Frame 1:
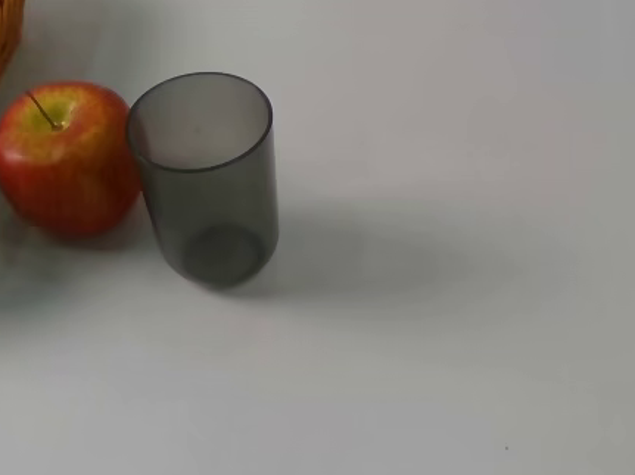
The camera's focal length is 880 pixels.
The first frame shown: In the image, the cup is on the left.
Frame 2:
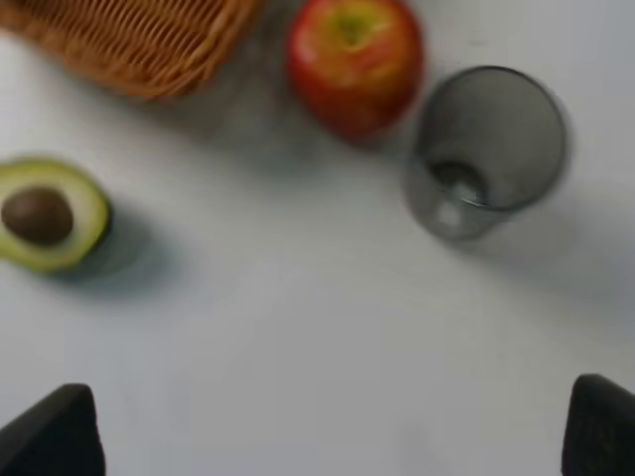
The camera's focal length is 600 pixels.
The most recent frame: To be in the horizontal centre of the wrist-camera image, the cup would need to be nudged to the left.
